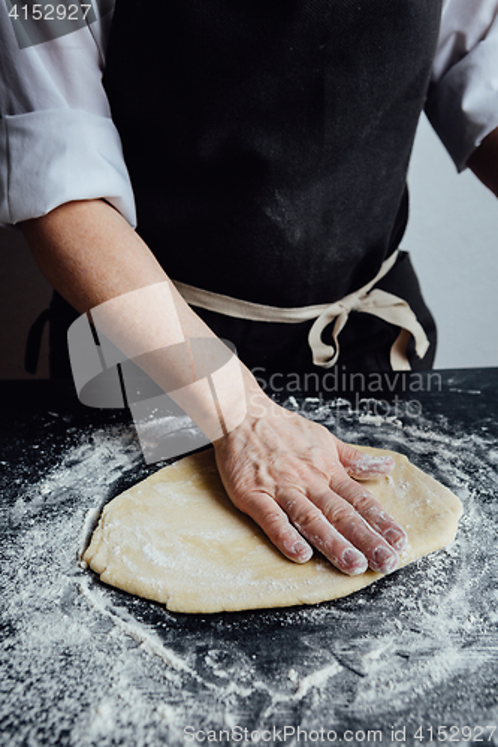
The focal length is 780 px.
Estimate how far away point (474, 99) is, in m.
0.83
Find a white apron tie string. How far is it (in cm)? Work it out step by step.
Location: (326, 317)
Endpoints: (183, 296), (422, 329)
Apparent span = √((422 - 183)² + (329 - 296)²) = 241 px
Physical span ≈ 26.5 cm
Depth = focal length × physical span / apparent span = 780 × 26.5 / 241 = 85.8 cm
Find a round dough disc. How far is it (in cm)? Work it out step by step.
Location: (234, 552)
Endpoints: (84, 555), (455, 525)
Apparent span = √((455 - 84)² + (555 - 525)²) = 372 px
Physical span ≈ 30.2 cm
Depth = focal length × physical span / apparent span = 780 × 30.2 / 372 = 63.3 cm
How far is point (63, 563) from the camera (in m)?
0.62
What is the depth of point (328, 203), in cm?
79.3
